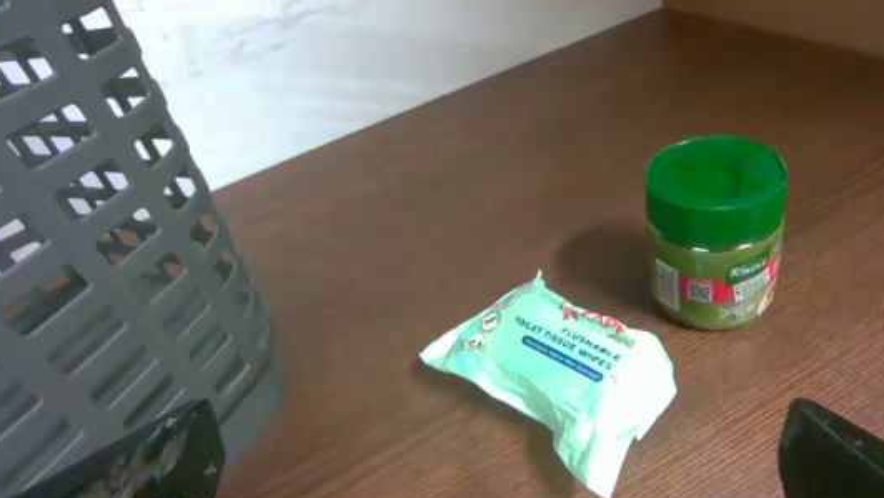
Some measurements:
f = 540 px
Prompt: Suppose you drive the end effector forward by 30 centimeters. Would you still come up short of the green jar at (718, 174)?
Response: no

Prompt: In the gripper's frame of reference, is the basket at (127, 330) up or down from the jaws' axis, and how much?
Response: Move 6.4 centimeters down.

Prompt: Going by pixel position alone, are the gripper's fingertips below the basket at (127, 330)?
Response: Yes.

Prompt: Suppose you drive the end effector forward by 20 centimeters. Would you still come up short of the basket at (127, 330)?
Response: no

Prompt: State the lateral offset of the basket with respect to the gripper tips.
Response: Roughly 16.3 centimeters to the left for the basket.

